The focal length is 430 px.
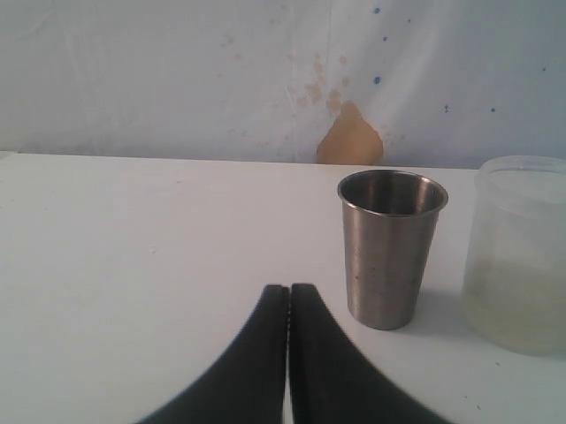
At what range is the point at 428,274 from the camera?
18.06 inches

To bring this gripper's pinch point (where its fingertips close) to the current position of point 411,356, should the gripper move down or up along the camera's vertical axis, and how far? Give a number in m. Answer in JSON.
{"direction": "down", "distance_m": 0.102}

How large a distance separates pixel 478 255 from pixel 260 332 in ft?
1.045

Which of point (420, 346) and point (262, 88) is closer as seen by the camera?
point (420, 346)

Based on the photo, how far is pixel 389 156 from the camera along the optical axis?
754 mm

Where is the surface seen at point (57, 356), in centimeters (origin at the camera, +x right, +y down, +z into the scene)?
(-18.4, 13.5, 36.1)

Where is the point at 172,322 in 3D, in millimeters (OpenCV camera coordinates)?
(-99, 118, 394)

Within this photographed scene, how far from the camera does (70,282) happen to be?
450 millimetres

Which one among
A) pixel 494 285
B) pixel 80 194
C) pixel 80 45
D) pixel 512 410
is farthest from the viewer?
pixel 80 45

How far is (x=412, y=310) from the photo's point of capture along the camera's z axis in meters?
0.389

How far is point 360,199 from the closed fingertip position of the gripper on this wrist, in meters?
0.280

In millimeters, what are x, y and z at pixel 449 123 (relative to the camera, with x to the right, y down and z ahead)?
(276, -114, 719)

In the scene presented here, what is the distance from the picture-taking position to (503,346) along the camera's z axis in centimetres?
36.6

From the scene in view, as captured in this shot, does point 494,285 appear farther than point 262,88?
No

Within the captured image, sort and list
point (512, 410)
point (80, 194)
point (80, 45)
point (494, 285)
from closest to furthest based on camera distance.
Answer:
point (512, 410) < point (494, 285) < point (80, 194) < point (80, 45)

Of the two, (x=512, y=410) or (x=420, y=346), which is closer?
(x=512, y=410)

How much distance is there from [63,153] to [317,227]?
0.533 metres

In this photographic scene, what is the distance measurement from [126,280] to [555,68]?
2.212 ft

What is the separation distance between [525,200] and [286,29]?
478 millimetres

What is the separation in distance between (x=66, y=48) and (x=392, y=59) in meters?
0.526

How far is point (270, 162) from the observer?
2.463ft

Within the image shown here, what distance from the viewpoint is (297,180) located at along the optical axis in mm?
680

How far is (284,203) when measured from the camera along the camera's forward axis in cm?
60.7

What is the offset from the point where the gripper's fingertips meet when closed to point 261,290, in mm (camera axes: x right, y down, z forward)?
(-22, 66, 315)

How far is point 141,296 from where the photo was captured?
42.9 cm

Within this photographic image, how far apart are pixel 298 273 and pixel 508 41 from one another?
1.601 ft

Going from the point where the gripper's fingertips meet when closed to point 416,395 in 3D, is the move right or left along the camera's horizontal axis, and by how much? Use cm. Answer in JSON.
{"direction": "right", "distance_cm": 9.8}
